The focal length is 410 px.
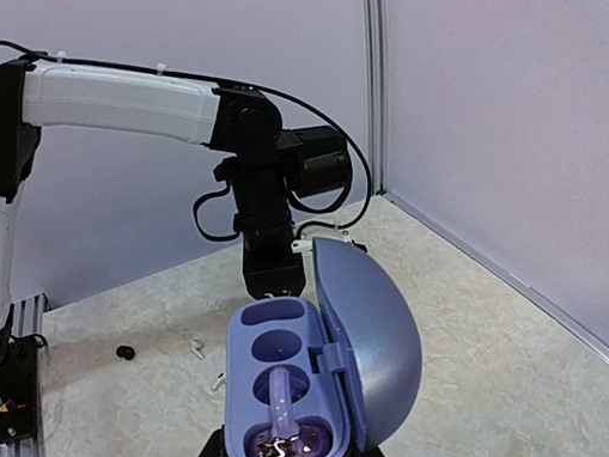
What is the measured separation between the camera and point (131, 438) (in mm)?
412

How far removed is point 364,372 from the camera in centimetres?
7.1

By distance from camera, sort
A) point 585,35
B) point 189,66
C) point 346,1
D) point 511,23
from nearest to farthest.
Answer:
point 585,35
point 511,23
point 189,66
point 346,1

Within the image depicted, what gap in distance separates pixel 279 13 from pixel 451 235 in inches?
19.55

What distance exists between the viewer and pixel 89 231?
647mm

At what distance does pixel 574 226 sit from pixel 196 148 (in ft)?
2.010

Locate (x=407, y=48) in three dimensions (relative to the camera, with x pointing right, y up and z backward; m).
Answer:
(0.188, 0.325, -0.676)

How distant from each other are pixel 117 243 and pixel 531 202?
27.30 inches

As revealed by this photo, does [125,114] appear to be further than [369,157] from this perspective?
No

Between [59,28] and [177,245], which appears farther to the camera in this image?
[177,245]

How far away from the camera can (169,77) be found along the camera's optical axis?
34.2cm

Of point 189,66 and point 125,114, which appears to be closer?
point 125,114

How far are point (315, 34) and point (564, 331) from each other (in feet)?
2.092

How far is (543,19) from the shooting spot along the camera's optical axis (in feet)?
1.391

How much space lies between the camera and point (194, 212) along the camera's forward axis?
727 mm

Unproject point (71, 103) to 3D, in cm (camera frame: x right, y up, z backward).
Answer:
(-19.8, 10.8, -29.8)

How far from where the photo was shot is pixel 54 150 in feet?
1.826

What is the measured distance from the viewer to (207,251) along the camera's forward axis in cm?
78.2

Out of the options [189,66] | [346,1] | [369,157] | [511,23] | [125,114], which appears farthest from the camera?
[369,157]

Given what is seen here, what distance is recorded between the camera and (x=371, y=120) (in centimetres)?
82.0

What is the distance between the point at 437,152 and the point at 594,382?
0.466 m

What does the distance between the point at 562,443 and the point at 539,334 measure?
173mm

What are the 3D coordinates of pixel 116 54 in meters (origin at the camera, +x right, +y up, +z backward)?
(-0.283, 0.268, -0.539)
